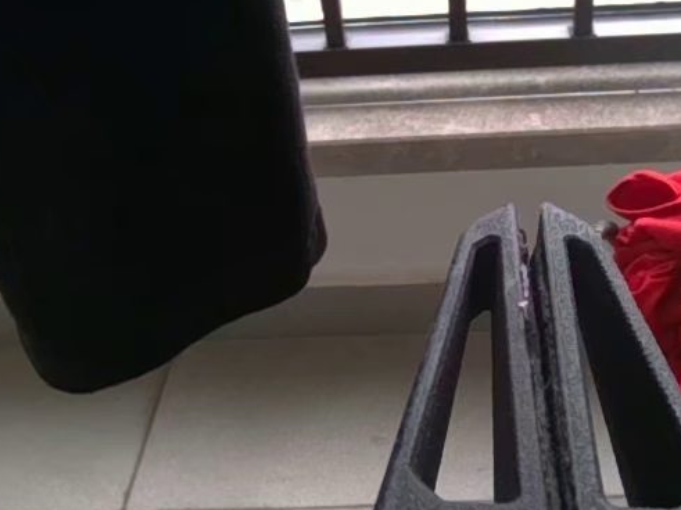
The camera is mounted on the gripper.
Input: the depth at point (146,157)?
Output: 33.0 cm
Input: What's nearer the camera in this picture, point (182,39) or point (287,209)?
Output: point (182,39)
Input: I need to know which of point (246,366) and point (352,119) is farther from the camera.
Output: point (246,366)
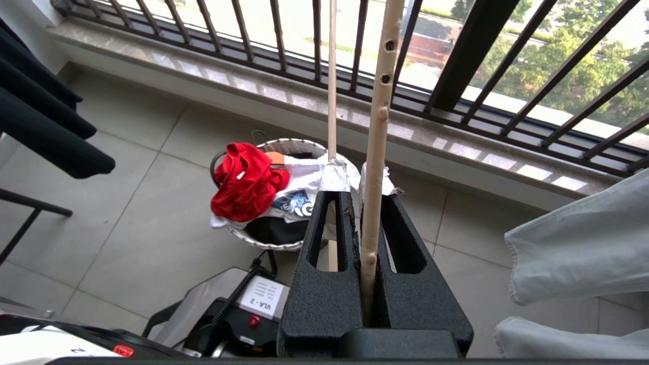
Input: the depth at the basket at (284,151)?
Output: 108.4 cm
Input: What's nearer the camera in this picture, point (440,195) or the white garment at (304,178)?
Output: the white garment at (304,178)
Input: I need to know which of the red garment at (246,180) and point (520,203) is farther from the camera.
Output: point (520,203)
